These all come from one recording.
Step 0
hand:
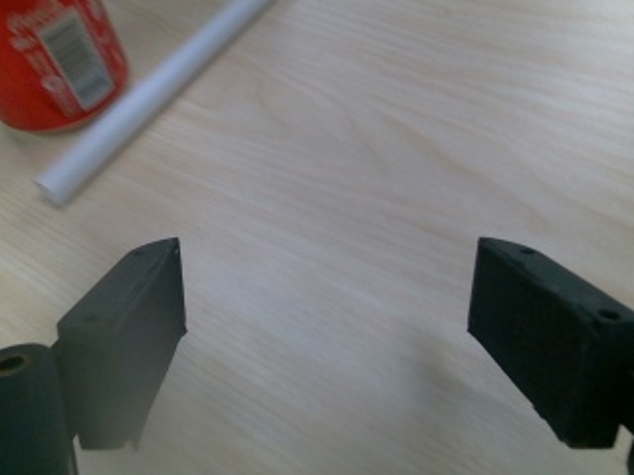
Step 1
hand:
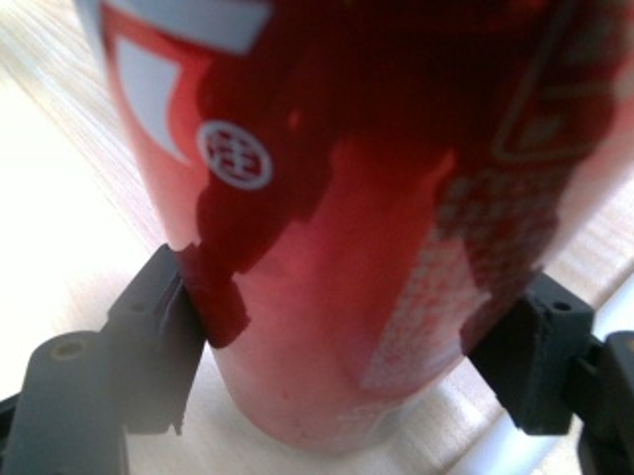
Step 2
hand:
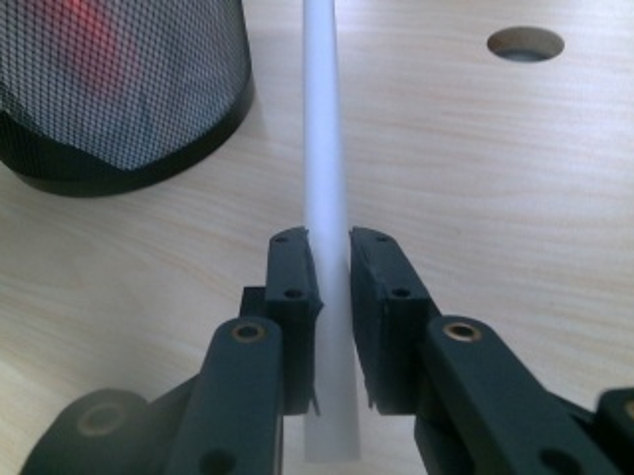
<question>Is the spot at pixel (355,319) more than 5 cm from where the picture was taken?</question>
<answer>Yes</answer>
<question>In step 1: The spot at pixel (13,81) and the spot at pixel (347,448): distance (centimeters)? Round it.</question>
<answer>That's roughly 24 cm.</answer>
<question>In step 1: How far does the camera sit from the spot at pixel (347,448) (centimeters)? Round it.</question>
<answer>Somewhere near 9 cm.</answer>
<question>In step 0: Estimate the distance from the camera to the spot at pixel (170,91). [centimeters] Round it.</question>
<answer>Maybe 17 cm.</answer>
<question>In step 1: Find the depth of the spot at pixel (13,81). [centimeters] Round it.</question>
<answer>That's 21 cm.</answer>
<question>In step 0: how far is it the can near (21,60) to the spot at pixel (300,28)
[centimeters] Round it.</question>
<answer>It comes to 11 cm.</answer>
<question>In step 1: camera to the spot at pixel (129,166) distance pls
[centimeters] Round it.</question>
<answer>Maybe 17 cm.</answer>
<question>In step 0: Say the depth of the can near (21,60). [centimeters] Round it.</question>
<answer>14 cm or so.</answer>
